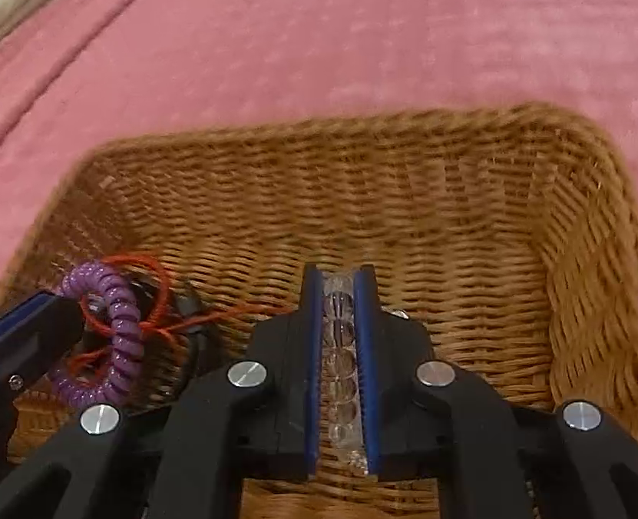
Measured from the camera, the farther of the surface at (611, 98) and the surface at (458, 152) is the surface at (611, 98).
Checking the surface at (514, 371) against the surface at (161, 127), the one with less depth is the surface at (514, 371).
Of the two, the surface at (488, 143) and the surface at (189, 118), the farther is the surface at (189, 118).
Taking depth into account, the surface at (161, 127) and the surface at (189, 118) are 1.0 inches apart.
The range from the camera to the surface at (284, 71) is 14.3 inches.
